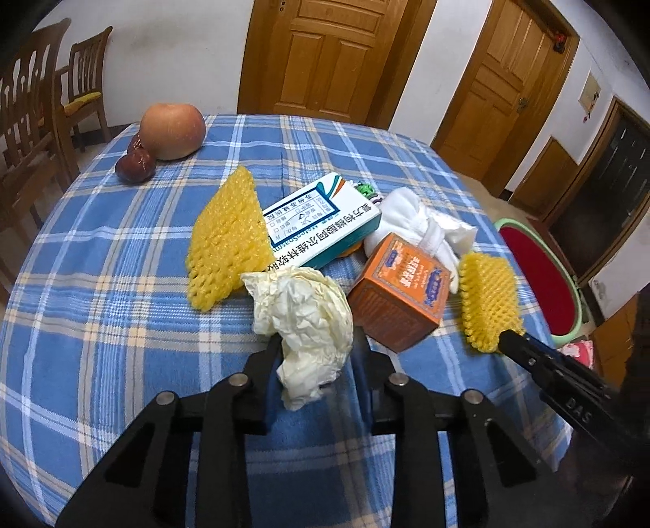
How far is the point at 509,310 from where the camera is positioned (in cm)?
16.6

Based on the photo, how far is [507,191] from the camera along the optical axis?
6.094 feet

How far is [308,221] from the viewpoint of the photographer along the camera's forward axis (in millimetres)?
151

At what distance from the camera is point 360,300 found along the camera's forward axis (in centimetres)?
13.1

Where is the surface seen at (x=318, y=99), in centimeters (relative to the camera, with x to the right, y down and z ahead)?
(-2.4, -117.4, 144.8)

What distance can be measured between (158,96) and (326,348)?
1805 mm

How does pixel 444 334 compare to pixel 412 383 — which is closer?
pixel 412 383

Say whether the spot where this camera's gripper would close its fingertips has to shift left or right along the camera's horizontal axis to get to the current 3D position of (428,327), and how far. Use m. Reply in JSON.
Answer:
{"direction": "right", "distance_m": 0.055}

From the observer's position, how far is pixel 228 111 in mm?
1260

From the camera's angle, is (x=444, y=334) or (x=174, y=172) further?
(x=174, y=172)

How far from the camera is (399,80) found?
115.0 centimetres

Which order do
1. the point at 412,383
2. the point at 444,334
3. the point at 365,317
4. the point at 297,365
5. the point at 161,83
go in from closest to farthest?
the point at 412,383, the point at 297,365, the point at 365,317, the point at 444,334, the point at 161,83

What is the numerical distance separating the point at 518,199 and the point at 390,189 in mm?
2626

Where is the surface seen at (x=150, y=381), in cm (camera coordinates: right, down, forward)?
(-9.3, 6.1, 10.1)

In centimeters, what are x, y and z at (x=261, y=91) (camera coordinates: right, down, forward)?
(-41.6, -120.3, 135.2)

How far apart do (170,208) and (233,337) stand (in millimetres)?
128

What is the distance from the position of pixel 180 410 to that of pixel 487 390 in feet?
0.627

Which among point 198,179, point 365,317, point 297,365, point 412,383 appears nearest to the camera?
point 412,383

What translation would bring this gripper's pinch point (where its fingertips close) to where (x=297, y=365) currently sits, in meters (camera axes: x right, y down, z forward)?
(-0.010, 0.005, -0.033)

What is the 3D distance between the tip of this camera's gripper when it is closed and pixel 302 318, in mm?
34

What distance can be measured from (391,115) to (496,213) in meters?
1.180

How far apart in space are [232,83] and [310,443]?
1.647 m

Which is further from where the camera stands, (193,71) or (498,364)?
(193,71)

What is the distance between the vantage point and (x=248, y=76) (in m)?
1.105

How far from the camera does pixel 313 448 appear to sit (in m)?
0.103

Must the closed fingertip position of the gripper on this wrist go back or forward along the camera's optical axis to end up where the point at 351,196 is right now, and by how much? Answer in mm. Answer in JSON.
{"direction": "forward", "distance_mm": 28}

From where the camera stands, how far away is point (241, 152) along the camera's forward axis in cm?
25.1
